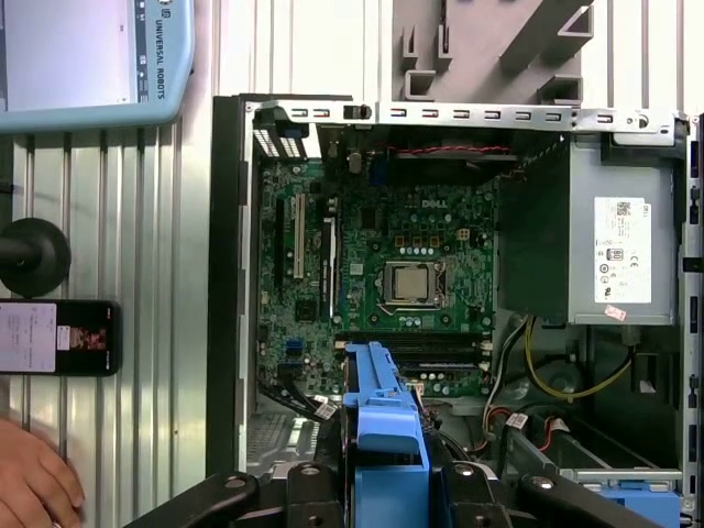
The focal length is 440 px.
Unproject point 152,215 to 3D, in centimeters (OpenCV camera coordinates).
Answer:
(-21.6, -5.8, 46.8)

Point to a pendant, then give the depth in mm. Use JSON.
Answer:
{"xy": [94, 55], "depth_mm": 439}

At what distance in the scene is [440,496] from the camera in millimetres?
107

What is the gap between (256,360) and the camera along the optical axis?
1.449 ft

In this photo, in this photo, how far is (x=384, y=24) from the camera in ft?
1.553

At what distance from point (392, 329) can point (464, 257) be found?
10.7cm

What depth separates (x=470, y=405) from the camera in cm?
46.1

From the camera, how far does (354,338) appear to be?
0.446m

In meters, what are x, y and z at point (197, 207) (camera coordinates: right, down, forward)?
(-0.167, -0.066, 0.468)

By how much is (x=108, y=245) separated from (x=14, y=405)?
7.76 inches

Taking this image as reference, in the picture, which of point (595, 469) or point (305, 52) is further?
point (305, 52)

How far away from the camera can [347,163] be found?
1.475 feet

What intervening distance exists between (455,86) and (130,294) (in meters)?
0.416

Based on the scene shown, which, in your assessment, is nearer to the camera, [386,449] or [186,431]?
[386,449]

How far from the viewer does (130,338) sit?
0.465 m

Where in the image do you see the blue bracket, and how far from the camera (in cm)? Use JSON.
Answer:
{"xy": [385, 433], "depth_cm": 12.0}

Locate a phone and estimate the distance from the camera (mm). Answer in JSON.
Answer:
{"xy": [56, 337], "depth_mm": 451}

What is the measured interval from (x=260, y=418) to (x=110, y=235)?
253 millimetres

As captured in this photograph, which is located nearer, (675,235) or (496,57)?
(675,235)

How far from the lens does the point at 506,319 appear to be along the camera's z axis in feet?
1.536
